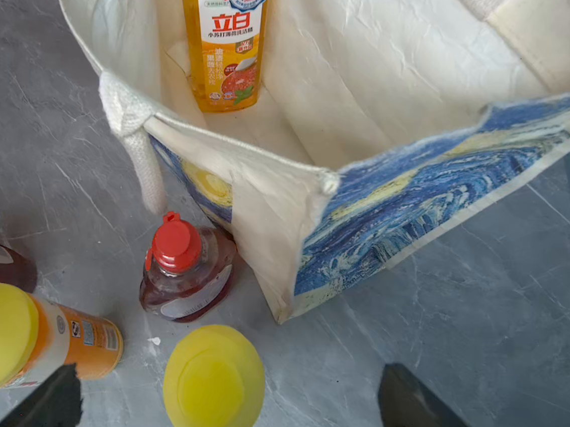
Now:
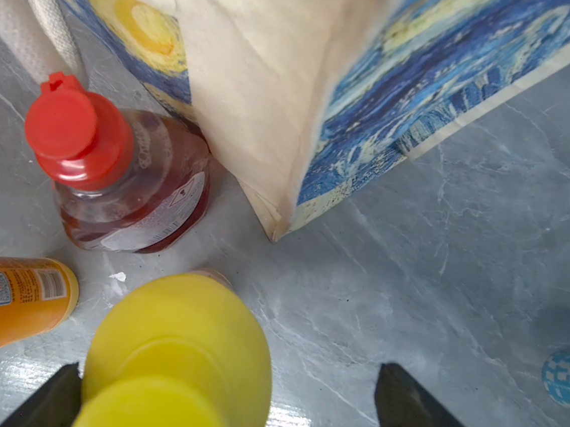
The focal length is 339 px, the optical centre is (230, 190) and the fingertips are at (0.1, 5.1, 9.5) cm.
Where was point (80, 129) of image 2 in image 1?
[182, 242]
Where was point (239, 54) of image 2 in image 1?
[263, 207]
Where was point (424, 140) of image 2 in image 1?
[394, 255]
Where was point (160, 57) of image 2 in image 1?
[216, 196]
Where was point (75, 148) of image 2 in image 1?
[178, 251]
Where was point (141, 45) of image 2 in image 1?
[205, 189]
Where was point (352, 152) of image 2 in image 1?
[331, 262]
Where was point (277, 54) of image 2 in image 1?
[283, 212]
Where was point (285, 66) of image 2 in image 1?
[286, 218]
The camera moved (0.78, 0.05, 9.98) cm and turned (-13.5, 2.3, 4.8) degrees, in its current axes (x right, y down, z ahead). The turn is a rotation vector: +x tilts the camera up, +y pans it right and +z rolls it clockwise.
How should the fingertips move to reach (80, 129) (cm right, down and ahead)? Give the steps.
In image 1: (182, 242)
Lens distortion: small
With the camera's turn undone = (182, 242) rotated by (13.5, -2.3, -4.8) degrees = (170, 166)
Disparity in x = 170 - 80 = 90 px
Pixels from centre = 170 - 230 = -60 px
Depth = (focal length · move right - pixels from centre · move ahead) / disparity = (339 · 0.78 - (-60) · 9.98) / 90 = (264.42 - (-598.8)) / 90 = 863.22 / 90 = 9.6 cm
Right of the camera = (x - centre x) · depth / focal length = (80 - 230) · 9.6 / 339 = -4.2 cm
Down from the camera = (y - centre y) · depth / focal length = (129 - 190) · 9.6 / 339 = -1.7 cm
From the fingertips = (right, down, depth) - fingertips = (-4.2, -1.7, 9.6) - (0.1, 5.1, 9.5) = (-4.3, -6.8, 0.1) cm
Between the fingers? no
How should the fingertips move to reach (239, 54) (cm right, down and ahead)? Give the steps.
In image 1: (263, 207)
Lens distortion: small, but non-square pixels can throw off triangulation
Depth by eye ≈ 11.3 cm
Right of the camera ≈ 0.3 cm
Down from the camera ≈ -4.3 cm
From the fingertips = (right, down, depth) - fingertips = (0.3, -4.3, 11.3) - (0.1, 5.1, 9.5) = (0.2, -9.4, 1.8) cm
Between the fingers? no
